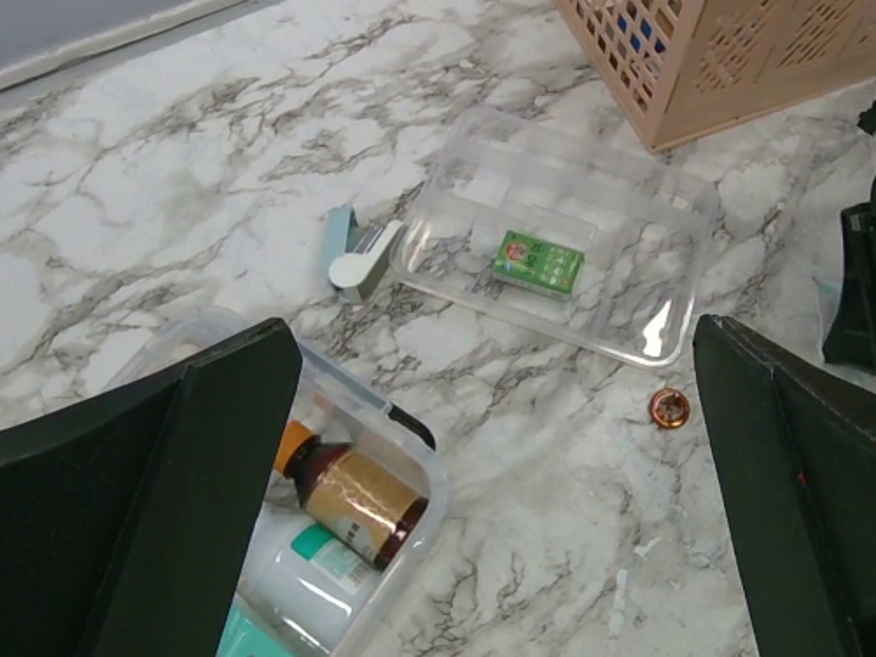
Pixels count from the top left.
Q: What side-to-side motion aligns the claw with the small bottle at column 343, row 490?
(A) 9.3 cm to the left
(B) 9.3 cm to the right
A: A
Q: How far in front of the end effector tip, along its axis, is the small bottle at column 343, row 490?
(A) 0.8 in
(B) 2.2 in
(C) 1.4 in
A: B
